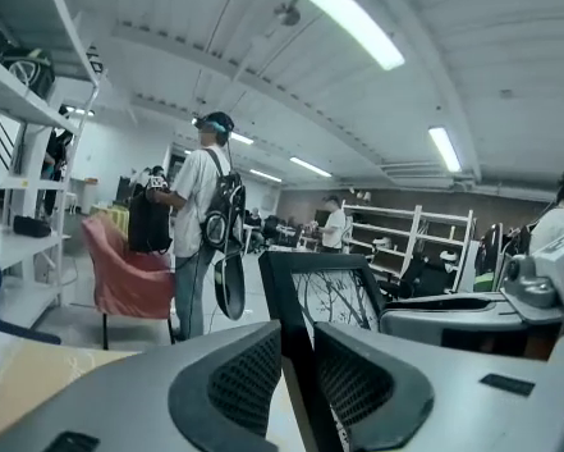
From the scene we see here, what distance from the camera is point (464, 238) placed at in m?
2.650

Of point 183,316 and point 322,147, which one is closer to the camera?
point 183,316

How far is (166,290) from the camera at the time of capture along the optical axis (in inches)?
47.23

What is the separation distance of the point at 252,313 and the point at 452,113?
138.31 inches

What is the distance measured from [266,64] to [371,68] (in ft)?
4.135

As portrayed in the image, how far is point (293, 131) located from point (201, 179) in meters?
3.194

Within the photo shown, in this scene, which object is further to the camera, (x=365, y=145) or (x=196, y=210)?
(x=365, y=145)

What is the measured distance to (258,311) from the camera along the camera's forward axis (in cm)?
227.0

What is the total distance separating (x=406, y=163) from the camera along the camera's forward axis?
342.4 cm

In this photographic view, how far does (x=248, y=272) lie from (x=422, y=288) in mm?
3228

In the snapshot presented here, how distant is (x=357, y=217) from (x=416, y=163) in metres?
1.934

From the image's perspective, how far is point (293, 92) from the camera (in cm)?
250.6

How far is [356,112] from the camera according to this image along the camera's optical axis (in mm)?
2535

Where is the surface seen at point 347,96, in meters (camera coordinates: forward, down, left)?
(2.250, -1.756, -0.857)

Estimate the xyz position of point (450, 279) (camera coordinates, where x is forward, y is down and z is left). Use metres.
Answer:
(2.539, 0.908, -2.855)

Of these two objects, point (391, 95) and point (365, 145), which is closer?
point (391, 95)

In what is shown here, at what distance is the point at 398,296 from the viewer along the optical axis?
2949mm

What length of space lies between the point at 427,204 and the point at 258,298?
3.929 metres

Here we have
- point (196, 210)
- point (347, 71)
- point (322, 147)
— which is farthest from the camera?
point (322, 147)

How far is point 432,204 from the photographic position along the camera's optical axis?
347.2 cm

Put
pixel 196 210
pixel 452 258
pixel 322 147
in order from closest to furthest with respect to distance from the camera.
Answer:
pixel 196 210 → pixel 452 258 → pixel 322 147

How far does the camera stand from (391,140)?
293.4cm

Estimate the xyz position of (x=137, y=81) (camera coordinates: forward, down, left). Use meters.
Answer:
(2.570, -2.594, 2.622)
